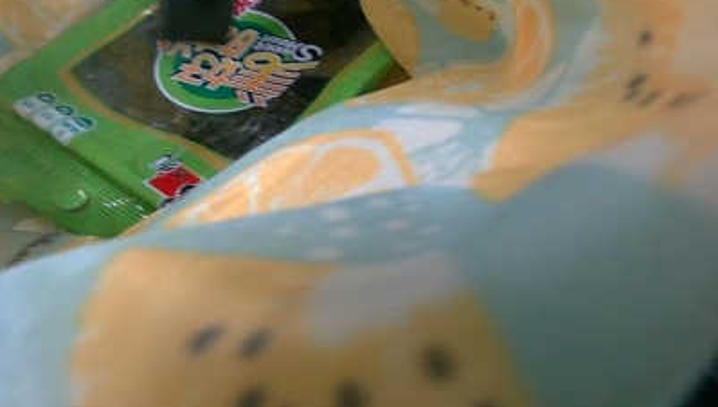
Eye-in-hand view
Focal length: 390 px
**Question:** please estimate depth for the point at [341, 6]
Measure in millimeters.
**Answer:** Somewhere near 147 millimeters.

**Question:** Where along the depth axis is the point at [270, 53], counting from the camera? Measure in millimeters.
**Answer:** 134 millimeters, roughly.

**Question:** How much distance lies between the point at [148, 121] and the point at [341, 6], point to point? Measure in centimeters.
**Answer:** That's roughly 8.2 centimeters.

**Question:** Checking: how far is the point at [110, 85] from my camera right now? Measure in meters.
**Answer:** Depth: 0.124 meters.

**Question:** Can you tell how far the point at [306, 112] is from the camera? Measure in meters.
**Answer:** It's roughly 0.122 meters from the lens.

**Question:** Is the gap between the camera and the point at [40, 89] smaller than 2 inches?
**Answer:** No

